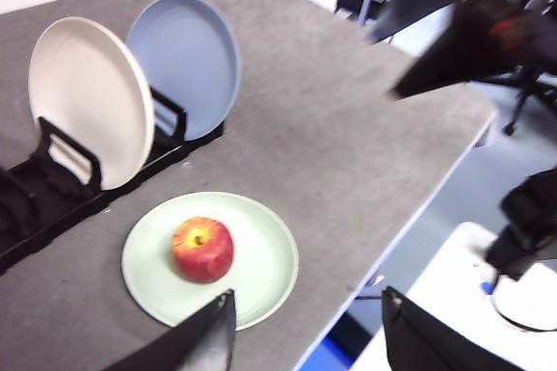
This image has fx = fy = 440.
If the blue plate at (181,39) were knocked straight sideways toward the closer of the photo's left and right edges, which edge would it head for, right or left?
Left
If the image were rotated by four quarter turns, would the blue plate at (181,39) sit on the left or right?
Left
